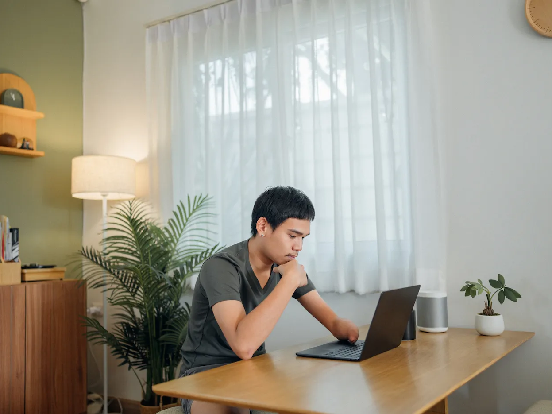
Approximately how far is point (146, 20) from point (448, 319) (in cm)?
271

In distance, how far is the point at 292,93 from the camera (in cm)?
294

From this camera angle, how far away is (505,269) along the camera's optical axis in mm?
2338

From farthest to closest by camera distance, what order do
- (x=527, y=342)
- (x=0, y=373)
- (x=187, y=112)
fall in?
(x=187, y=112) → (x=0, y=373) → (x=527, y=342)

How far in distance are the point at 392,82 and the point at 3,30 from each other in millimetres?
2522

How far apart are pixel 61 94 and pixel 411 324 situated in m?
2.98

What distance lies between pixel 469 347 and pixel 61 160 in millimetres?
2992

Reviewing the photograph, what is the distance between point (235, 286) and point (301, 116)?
141cm

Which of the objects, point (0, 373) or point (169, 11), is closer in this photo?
point (0, 373)

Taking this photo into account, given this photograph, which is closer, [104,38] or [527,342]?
[527,342]

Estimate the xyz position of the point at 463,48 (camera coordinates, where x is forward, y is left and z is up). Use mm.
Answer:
(2489, -866, 733)

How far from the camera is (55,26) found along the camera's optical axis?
3809mm

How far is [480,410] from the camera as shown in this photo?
2.35m

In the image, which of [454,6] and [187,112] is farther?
[187,112]

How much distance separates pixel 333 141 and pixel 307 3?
0.82 m

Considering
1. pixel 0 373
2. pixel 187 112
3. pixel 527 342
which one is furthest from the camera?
pixel 187 112

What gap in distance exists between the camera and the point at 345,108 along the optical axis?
9.13ft

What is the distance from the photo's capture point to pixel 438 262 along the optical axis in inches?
95.9

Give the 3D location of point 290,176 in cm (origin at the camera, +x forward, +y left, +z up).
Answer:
(291, -8, 16)

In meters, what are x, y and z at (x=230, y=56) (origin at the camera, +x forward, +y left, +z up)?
(3.22, 0.27, 0.90)

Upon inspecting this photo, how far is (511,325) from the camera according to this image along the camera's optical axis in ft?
7.53

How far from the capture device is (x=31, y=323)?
3001 millimetres

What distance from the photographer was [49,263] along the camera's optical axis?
364cm
